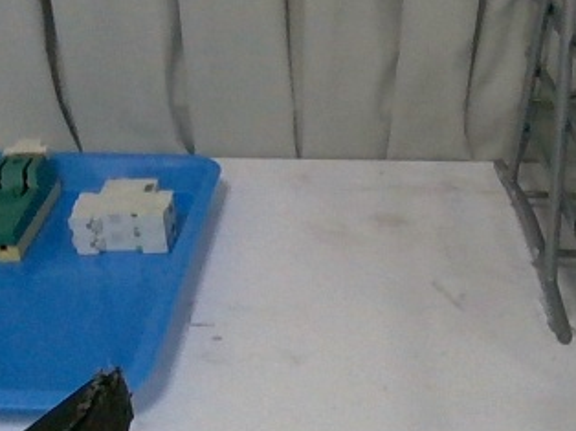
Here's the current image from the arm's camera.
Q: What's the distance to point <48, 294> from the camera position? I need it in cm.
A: 56.7
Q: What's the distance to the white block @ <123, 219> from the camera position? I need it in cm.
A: 59.7
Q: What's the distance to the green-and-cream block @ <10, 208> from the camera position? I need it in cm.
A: 62.6
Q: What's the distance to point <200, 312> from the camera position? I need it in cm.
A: 54.3
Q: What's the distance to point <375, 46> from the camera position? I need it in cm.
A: 68.6
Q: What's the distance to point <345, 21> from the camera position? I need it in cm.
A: 66.6
